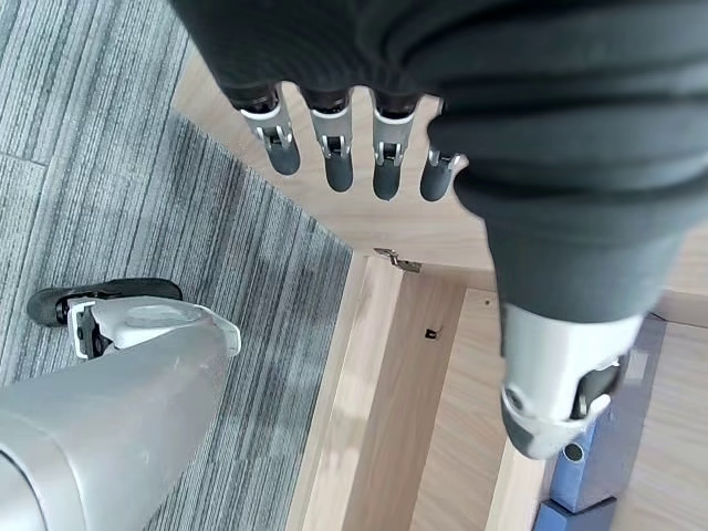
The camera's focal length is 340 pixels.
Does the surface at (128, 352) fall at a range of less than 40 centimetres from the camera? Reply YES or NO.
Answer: YES
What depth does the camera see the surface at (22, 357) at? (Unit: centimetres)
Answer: Around 49.0 centimetres
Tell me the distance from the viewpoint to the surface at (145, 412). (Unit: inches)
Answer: Around 8.4 inches
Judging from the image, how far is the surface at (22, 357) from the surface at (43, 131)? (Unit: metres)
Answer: Around 0.317 metres
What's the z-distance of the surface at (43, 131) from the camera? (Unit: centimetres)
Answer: Around 47.2 centimetres
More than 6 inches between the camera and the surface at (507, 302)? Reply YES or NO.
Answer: NO
